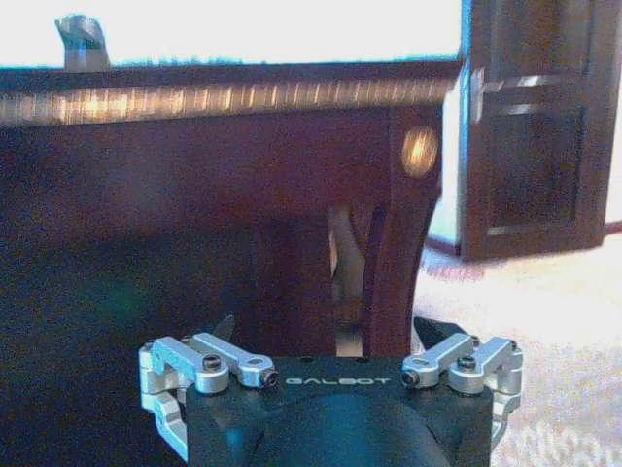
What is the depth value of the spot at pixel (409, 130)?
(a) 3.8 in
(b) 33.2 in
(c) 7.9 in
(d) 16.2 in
(d) 16.2 in
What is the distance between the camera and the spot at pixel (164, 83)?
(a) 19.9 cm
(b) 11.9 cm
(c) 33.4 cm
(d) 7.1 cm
(c) 33.4 cm
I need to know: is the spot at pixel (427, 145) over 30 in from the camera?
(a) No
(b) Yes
(a) No
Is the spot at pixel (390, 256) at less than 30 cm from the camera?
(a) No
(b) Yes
(a) No
